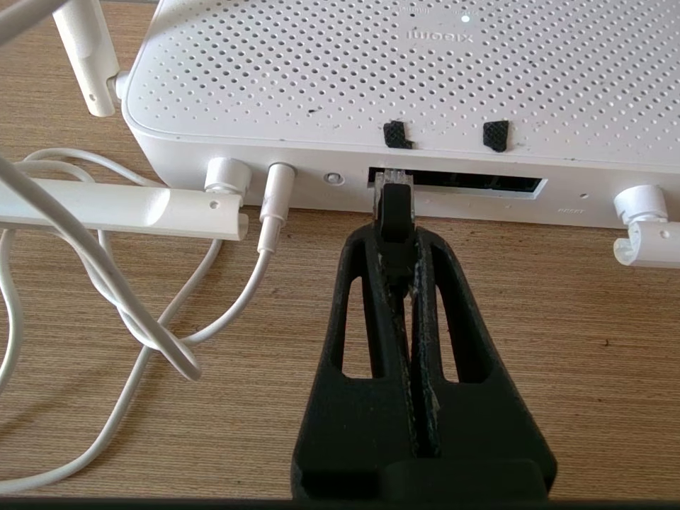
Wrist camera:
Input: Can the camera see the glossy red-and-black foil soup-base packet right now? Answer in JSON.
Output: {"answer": false}
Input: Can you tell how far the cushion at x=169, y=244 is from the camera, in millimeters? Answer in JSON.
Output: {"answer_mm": null}
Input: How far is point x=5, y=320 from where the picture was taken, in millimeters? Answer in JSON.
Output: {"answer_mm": 168}
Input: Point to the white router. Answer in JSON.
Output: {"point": [440, 78]}
